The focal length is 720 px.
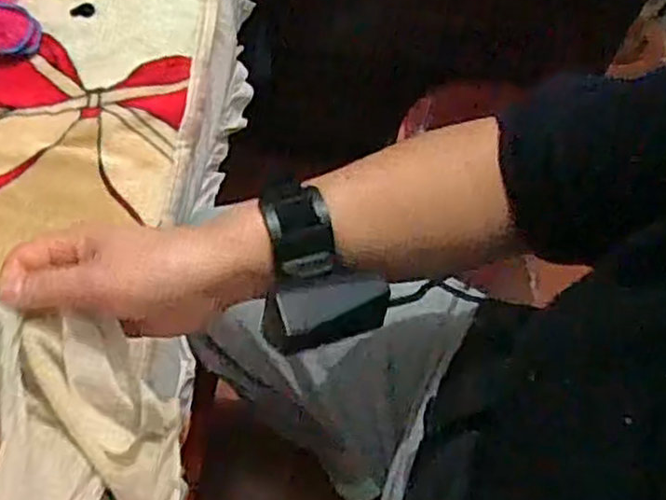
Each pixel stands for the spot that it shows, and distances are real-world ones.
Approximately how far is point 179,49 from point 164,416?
14.71 inches

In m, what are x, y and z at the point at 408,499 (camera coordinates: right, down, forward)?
(0.042, 0.136, 0.423)

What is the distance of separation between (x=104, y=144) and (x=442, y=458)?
37.7 centimetres

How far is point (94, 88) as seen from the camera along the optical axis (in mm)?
635

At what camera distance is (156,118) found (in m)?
0.636

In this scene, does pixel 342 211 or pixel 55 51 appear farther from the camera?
pixel 55 51

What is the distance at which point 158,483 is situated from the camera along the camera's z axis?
0.437 m

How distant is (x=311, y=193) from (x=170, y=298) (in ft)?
0.322

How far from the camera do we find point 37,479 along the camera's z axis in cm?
38.7

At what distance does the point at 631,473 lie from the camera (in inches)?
15.83

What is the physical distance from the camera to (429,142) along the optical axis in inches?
16.75

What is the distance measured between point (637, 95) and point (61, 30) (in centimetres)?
52.0

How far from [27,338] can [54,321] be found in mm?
17

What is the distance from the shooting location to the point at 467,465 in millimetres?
428

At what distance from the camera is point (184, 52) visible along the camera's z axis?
26.36 inches

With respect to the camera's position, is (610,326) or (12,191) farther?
(12,191)

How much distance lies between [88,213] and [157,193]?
6.2 cm

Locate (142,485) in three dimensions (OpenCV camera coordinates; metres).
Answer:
(-0.109, 0.131, 0.428)

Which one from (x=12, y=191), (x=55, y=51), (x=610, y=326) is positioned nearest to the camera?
(x=610, y=326)

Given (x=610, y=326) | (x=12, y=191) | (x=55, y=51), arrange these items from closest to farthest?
(x=610, y=326)
(x=12, y=191)
(x=55, y=51)

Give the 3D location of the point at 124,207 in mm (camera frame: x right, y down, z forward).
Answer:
(-179, -38, 613)

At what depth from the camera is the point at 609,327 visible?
0.402 metres
